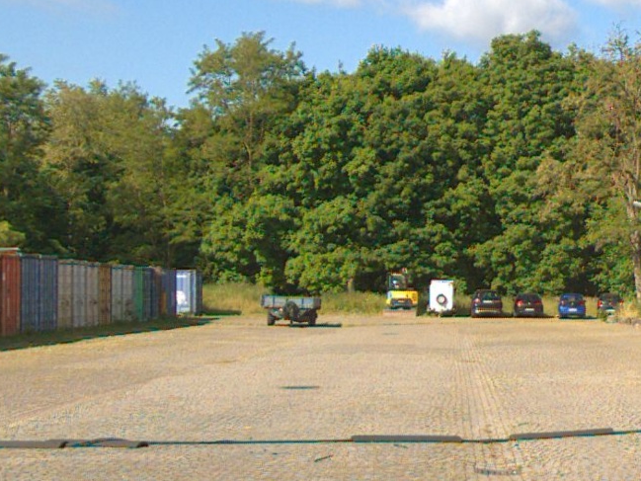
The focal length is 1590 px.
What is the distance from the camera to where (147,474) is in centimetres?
1415

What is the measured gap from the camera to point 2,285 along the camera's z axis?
168 ft

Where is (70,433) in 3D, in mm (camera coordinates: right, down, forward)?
(-2822, 2104, 18787)

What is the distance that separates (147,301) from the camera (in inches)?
3022

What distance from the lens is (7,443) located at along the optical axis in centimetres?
1729

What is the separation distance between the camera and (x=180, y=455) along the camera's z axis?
1567 centimetres

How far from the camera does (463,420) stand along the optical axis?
64.7 ft

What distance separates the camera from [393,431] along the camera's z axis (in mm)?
18095

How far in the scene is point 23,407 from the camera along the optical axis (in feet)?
76.8

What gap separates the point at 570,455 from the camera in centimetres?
1547

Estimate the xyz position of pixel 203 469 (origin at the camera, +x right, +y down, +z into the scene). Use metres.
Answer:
(-1.03, 1.97, 14.63)

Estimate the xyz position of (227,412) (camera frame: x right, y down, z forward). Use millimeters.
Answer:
(-1184, 2119, 20954)
